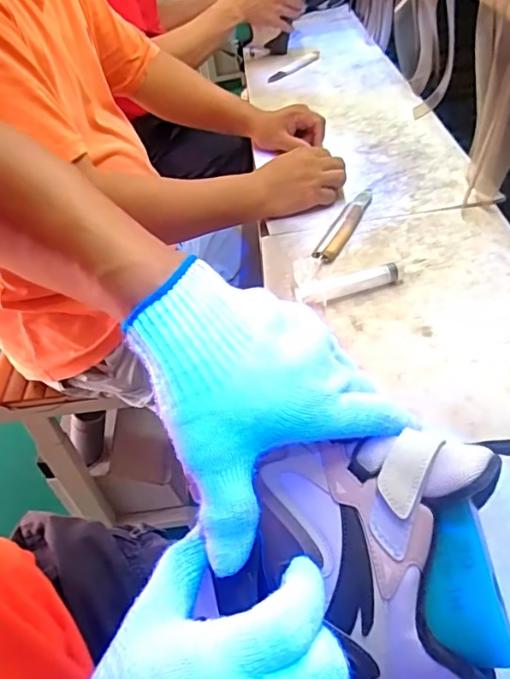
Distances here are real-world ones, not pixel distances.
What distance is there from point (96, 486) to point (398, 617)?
0.892 metres

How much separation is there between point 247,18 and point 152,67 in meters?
0.398

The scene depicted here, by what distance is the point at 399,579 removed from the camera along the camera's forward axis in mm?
271

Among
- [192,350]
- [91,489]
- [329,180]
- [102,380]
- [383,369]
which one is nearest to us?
[192,350]

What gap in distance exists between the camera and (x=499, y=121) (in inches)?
25.01

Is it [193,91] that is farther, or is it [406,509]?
[193,91]

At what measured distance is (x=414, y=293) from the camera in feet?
1.851

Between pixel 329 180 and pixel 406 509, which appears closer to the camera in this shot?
pixel 406 509

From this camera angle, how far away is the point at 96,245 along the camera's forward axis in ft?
0.950

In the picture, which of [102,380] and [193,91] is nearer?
[102,380]

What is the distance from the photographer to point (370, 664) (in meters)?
0.267

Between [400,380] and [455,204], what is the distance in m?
0.317

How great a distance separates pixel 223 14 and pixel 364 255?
0.782 m

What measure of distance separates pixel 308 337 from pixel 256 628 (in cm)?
15.1

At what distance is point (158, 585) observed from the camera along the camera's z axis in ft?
0.939

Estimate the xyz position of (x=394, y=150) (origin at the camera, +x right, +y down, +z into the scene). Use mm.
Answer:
(217, -295, 820)

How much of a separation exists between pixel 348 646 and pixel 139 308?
0.204 metres

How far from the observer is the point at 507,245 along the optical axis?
0.597 metres

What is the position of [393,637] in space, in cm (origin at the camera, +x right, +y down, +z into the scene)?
(7.0, 15.0, 26.6)

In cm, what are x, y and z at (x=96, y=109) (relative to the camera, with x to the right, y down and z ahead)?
(-22.7, -32.9, 75.3)

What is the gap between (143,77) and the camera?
883 millimetres

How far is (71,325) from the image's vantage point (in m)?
0.774

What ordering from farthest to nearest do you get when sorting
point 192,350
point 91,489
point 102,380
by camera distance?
1. point 91,489
2. point 102,380
3. point 192,350
